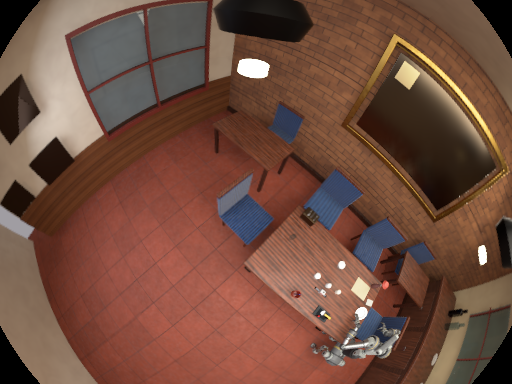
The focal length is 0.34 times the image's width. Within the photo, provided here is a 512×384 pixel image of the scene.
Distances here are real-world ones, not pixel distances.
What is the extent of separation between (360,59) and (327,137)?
148.4cm

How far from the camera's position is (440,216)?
165.8 centimetres

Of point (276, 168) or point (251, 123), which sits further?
point (276, 168)

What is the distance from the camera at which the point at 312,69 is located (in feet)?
7.000

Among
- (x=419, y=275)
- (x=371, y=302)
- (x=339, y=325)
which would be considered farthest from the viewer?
(x=419, y=275)

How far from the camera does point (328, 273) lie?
1854 millimetres

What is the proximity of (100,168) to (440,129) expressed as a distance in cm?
539.6

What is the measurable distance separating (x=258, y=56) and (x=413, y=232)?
447.3 cm

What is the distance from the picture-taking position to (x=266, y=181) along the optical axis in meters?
3.269

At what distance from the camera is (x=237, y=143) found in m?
2.617

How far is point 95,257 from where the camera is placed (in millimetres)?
1966

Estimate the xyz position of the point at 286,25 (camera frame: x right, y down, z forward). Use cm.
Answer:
(12.6, -68.6, 47.5)

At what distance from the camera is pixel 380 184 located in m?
2.479

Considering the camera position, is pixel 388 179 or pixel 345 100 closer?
pixel 345 100

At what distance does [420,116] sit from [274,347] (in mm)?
3806

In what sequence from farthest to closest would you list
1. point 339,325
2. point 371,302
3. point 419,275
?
point 419,275 → point 371,302 → point 339,325

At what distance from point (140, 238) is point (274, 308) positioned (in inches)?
94.17

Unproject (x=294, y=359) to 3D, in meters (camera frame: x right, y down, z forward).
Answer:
(0.605, 2.630, 1.781)

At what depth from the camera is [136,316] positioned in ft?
5.671

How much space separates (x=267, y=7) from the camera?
40.4 centimetres

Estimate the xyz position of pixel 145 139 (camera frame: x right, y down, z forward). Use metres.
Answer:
(-2.199, -1.045, 2.873)

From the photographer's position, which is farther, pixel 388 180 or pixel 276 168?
pixel 276 168

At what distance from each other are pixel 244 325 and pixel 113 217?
2857 millimetres
